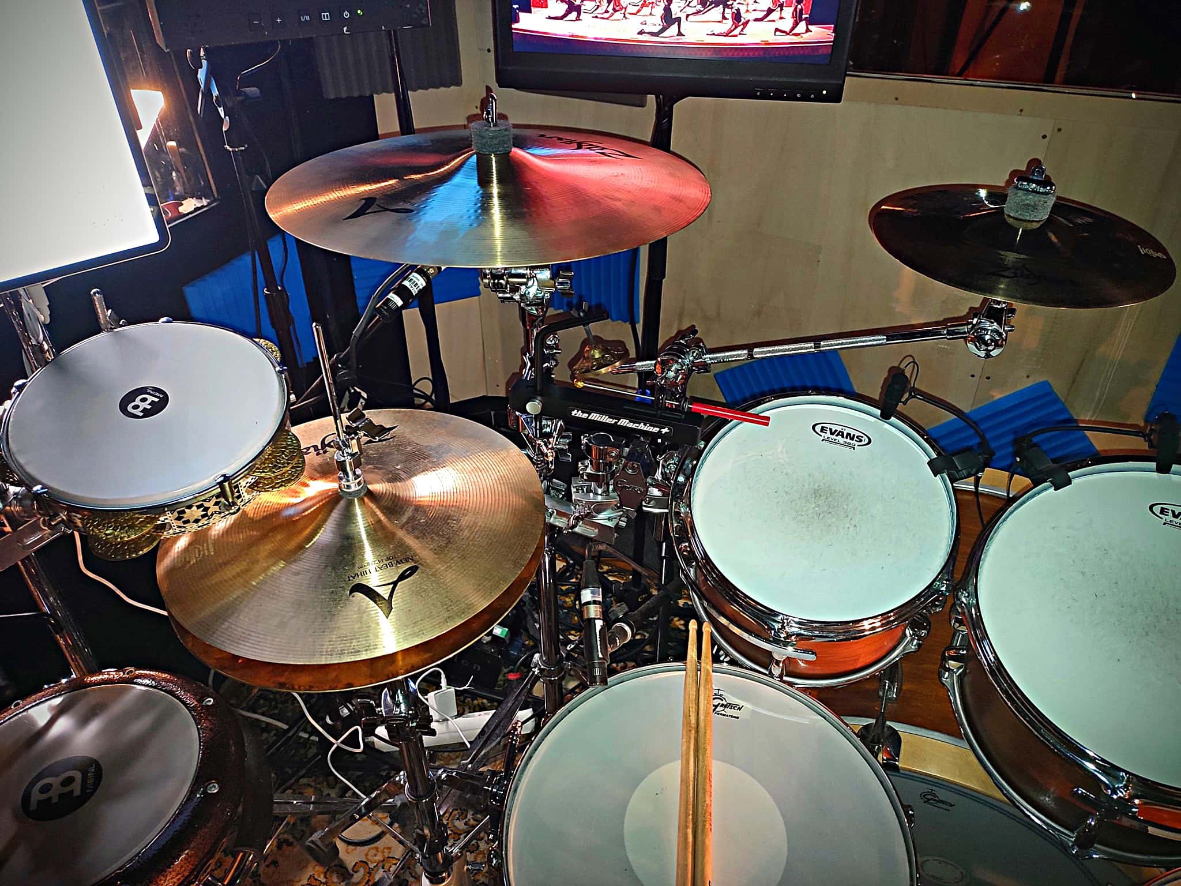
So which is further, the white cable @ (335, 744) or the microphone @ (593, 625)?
the white cable
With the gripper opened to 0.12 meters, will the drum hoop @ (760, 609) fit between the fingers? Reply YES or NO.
NO
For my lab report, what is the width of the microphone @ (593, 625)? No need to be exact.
about 0.02 meters
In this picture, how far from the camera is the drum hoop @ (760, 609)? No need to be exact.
about 0.87 meters
